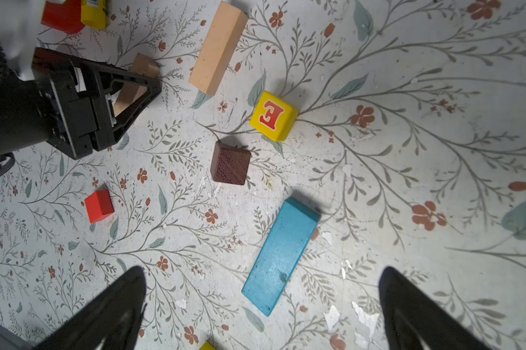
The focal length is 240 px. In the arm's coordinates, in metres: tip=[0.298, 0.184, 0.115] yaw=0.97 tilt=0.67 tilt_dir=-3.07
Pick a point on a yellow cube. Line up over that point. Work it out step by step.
Yellow cube: at (273, 117)
Spot straight below the gripper: (314, 221)
Gap right in the image ≈ -0.029 m
Gap up in the image ≈ 0.075 m
Image right, in the arm's axes = (cos(yaw), sin(yaw)) = (cos(0.97), sin(0.97)) = (0.565, 0.825)
Image up, in the arm's axes = (-sin(yaw), cos(yaw)) = (-0.825, 0.565)
Move = gap right * image right + gap up * image up = -0.029 * (0.565, 0.825) + 0.075 * (-0.825, 0.565) = (-0.078, 0.018) m
Target = tip + move = (0.298, 0.184) + (-0.078, 0.018) = (0.220, 0.202) m
Length of the move = sqrt((-0.078)^2 + 0.018^2) = 0.080 m
Lined up before the move (within 0.02 m)? 0.080 >= 0.02, so no
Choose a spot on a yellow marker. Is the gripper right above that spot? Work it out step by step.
Yellow marker: at (89, 18)
Spot straight below the gripper: (314, 221)
Gap right in the image ≈ -0.265 m
Gap up in the image ≈ 0.204 m
Image right, in the arm's axes = (cos(yaw), sin(yaw)) = (cos(0.97), sin(0.97)) = (0.565, 0.825)
Image up, in the arm's axes = (-sin(yaw), cos(yaw)) = (-0.825, 0.565)
Move = gap right * image right + gap up * image up = -0.265 * (0.565, 0.825) + 0.204 * (-0.825, 0.565) = (-0.318, -0.103) m
Target = tip + move = (0.298, 0.184) + (-0.318, -0.103) = (-0.020, 0.081) m
Length of the move = sqrt((-0.318)^2 + (-0.103)^2) = 0.334 m
Lined up (within 0.02 m)? 0.334 >= 0.02, so no
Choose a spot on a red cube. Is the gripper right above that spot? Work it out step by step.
Red cube: at (98, 201)
Spot straight below the gripper: (314, 221)
Gap right in the image ≈ -0.265 m
Gap up in the image ≈ -0.004 m
Image right, in the arm's axes = (cos(yaw), sin(yaw)) = (cos(0.97), sin(0.97)) = (0.565, 0.825)
Image up, in the arm's axes = (-sin(yaw), cos(yaw)) = (-0.825, 0.565)
Move = gap right * image right + gap up * image up = -0.265 * (0.565, 0.825) + (-0.004) * (-0.825, 0.565) = (-0.146, -0.221) m
Target = tip + move = (0.298, 0.184) + (-0.146, -0.221) = (0.152, -0.037) m
Length of the move = sqrt((-0.146)^2 + (-0.221)^2) = 0.265 m
Lined up (within 0.02 m)? 0.265 >= 0.02, so no
